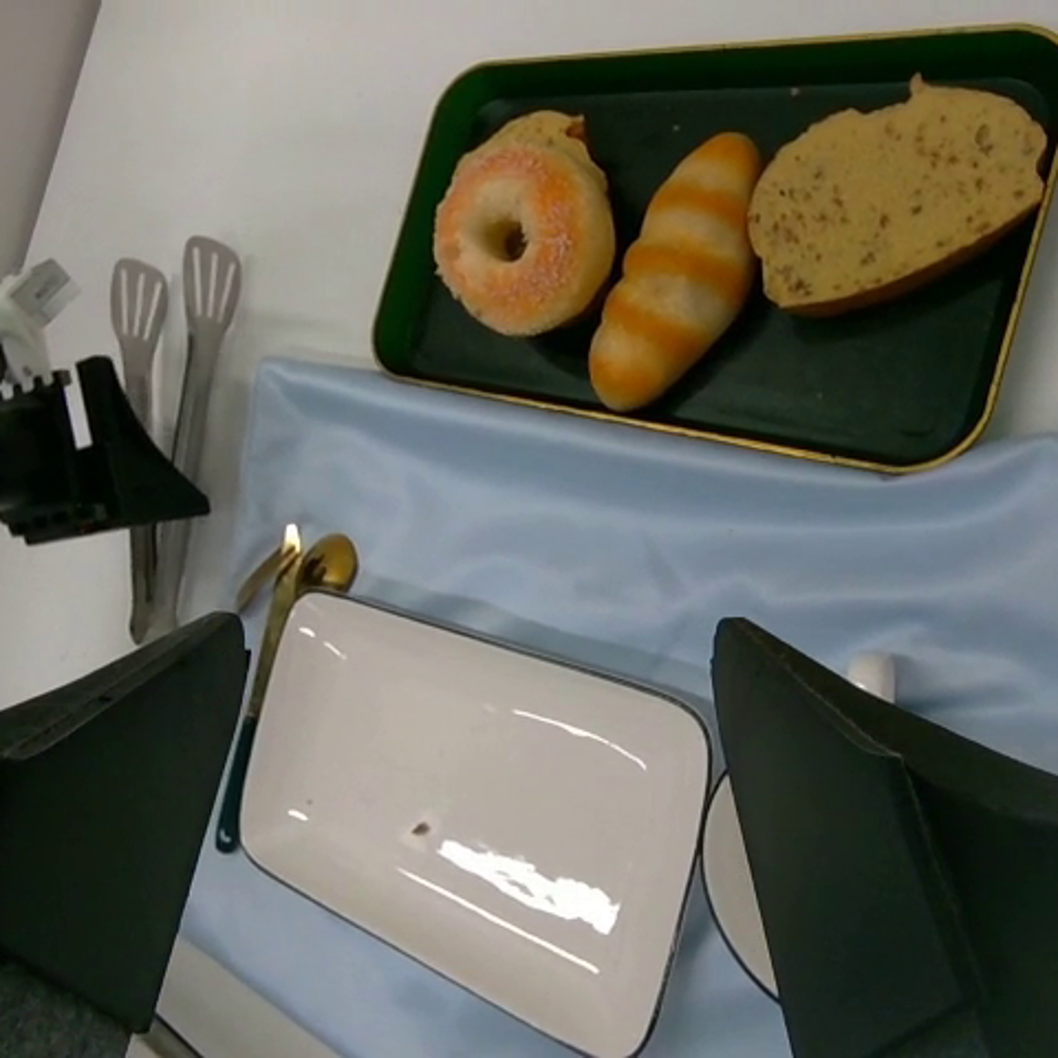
Which side is the striped golden roll @ [677, 296] on compared to the brown bread slice @ [889, 197] in the image, right or left?
[A] left
[B] right
[A] left
To reach the round orange-tan bagel @ [525, 241], which way would the brown bread slice @ [889, 197] need to slide across the image, right or left?
[A] right
[B] left
[B] left
From the camera's view, does the plate @ [486, 803] sit to the right or to the left of the brown bread slice @ [889, 197]?
[A] right
[B] left
[B] left
